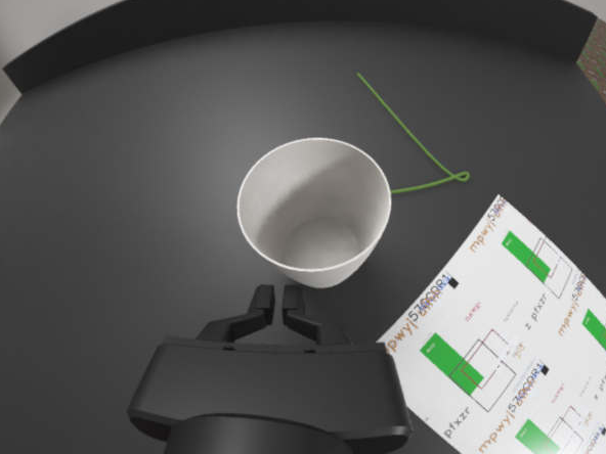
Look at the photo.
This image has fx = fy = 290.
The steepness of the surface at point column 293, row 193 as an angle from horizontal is 81 degrees.
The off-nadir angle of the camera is 26 degrees.
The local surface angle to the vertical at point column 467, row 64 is 90 degrees.
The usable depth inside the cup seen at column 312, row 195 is 3.4 inches.
